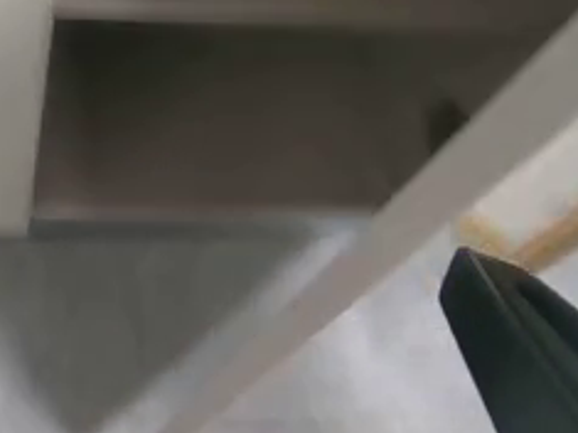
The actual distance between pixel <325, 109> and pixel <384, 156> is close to 8.2 cm.
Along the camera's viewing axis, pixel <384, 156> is 91.5 cm out.
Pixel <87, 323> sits 85.0 cm from the camera.
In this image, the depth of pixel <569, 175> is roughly 84.4 cm.
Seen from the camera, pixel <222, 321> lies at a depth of 90.7 cm.
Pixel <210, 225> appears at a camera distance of 95.5 cm.
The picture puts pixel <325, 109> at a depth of 92.1 cm.
